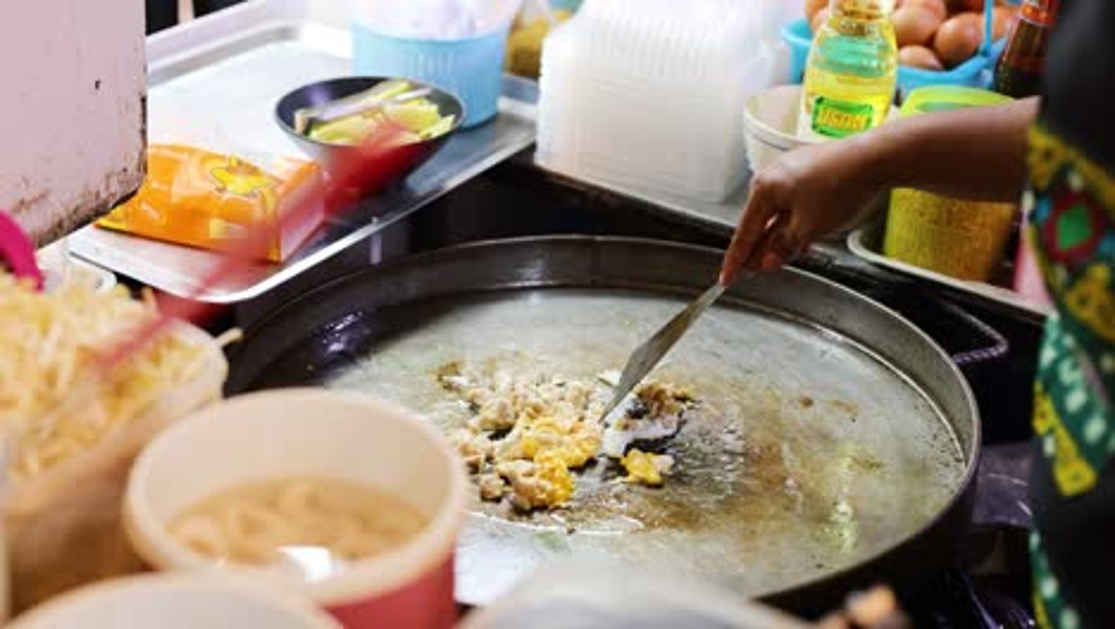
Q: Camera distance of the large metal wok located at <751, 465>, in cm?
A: About 152 cm.
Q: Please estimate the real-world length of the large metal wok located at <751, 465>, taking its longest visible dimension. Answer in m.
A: close to 0.54 m
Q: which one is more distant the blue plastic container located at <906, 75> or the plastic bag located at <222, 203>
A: Looks like the blue plastic container.
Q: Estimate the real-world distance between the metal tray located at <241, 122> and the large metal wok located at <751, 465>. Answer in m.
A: Somewhere around 0.69 m.
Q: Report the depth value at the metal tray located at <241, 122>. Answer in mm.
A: The camera is 1963 mm from the metal tray located at <241, 122>.
